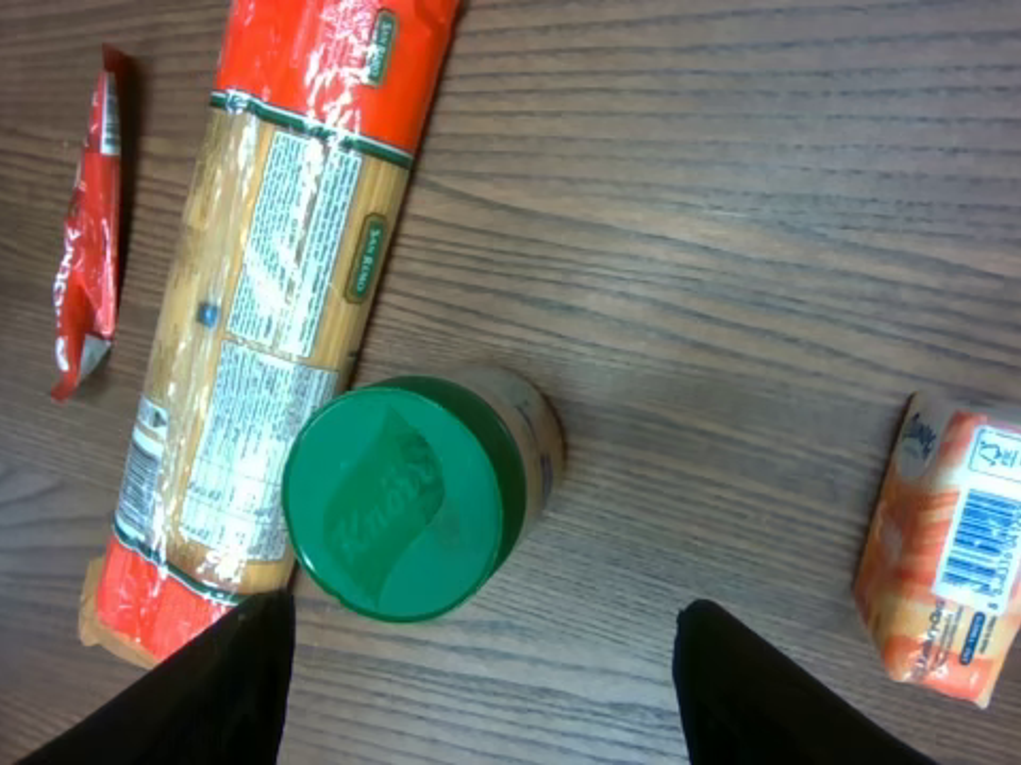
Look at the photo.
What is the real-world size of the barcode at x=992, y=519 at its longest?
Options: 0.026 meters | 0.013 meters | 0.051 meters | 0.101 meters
0.026 meters

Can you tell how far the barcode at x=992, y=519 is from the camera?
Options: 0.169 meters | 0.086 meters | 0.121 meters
0.169 meters

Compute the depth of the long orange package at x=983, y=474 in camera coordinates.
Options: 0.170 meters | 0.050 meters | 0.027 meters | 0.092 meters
0.170 meters

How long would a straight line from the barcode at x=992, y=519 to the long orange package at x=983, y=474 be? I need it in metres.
0.011 meters

